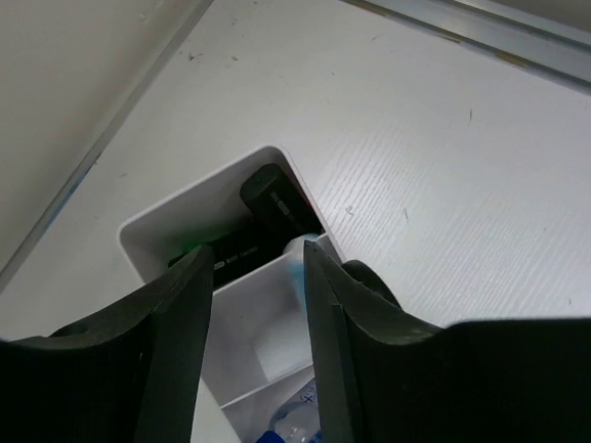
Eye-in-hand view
Prompt: What lateral correction lines the TCP up with the white divided tray at x=257, y=351, in millimetres? A rough figure will do.
Response: left by 5

Prompt: 10 millimeters forward along the gripper axis — would that still leave it short of the white divided tray at x=257, y=351?
Response: yes

